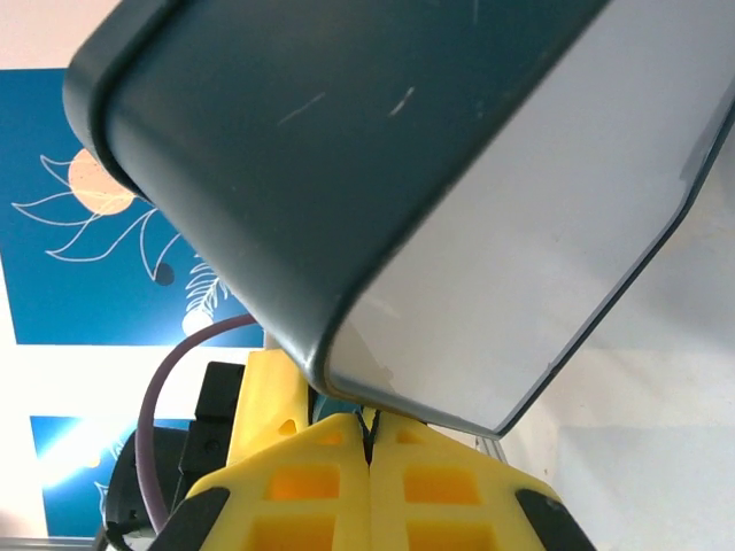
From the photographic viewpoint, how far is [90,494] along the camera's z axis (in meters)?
0.769

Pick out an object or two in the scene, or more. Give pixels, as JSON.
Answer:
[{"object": "padlock", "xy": [335, 409]}]

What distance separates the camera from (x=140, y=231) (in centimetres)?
66.8

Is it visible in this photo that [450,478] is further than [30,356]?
No

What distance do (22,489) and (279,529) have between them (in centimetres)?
98.0

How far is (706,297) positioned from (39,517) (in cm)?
101.9

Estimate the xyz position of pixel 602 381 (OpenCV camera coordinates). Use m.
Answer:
(0.154, 0.070, 0.288)

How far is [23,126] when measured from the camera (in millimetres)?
646

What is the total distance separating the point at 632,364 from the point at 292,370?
21.5 cm

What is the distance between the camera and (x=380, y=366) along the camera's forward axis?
0.223ft

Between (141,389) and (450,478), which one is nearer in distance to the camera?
(450,478)

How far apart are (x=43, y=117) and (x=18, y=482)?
0.615 meters

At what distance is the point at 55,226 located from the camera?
67.3 cm

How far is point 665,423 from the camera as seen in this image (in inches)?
8.70

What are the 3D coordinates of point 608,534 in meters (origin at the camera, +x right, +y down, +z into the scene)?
(0.153, 0.163, 0.279)

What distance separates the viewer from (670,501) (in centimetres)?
21.7

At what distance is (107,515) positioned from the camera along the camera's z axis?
224 mm

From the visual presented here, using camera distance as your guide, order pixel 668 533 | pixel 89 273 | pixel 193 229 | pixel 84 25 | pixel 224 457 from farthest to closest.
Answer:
pixel 89 273
pixel 84 25
pixel 668 533
pixel 224 457
pixel 193 229
